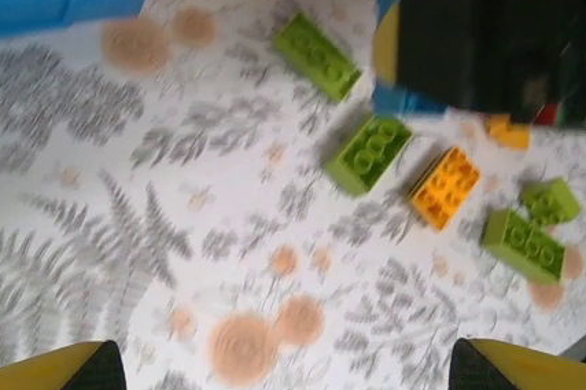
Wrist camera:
Would the studded lime brick at x=513, y=241 be on the left or right hand side of a person looking over the camera's shoulder?
right
If the image were flipped vertically, which would be further left, the lime green lego at x=301, y=41 or the studded lime brick at x=513, y=241?
the lime green lego
